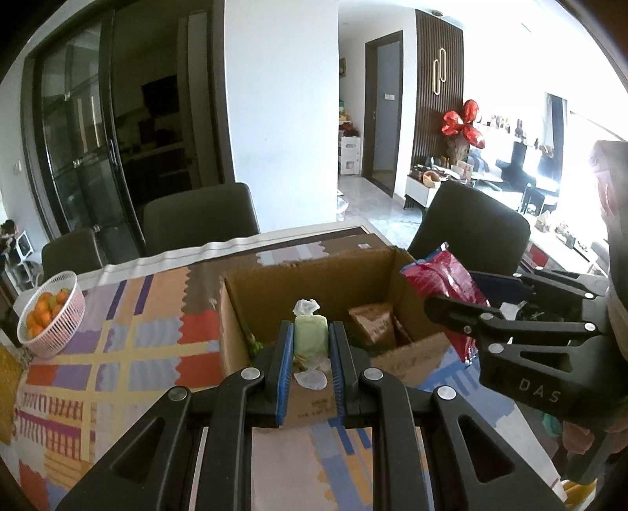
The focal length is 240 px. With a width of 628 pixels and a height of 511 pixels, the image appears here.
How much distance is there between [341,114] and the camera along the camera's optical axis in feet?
10.892

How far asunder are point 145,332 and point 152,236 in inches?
15.51

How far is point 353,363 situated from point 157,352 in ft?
1.293

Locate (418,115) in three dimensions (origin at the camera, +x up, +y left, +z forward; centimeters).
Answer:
(152.6, -108.3, 189.8)

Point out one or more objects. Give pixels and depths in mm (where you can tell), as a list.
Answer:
- red packet [444, 283]: 139 mm
- brown packet [373, 324]: 325 mm
- patterned cloth [118, 338]: 349 mm
- small pale green wrapped candy [311, 336]: 115 mm
- open cardboard box [236, 338]

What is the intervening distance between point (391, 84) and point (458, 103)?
41.80 inches

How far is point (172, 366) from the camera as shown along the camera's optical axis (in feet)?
1.050

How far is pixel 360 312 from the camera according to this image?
33.9 cm

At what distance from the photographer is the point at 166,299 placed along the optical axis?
0.440m

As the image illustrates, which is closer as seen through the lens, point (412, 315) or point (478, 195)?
point (412, 315)

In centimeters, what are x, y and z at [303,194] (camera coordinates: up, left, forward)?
(43.5, 4.5, 140.4)

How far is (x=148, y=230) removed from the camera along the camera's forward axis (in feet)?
2.065

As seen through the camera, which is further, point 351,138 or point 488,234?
point 351,138

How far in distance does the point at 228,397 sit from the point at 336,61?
4.781 ft

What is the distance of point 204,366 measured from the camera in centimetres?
32.7

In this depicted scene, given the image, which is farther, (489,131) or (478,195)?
(489,131)

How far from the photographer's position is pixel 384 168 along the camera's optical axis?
324.6cm

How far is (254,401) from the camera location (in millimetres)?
68
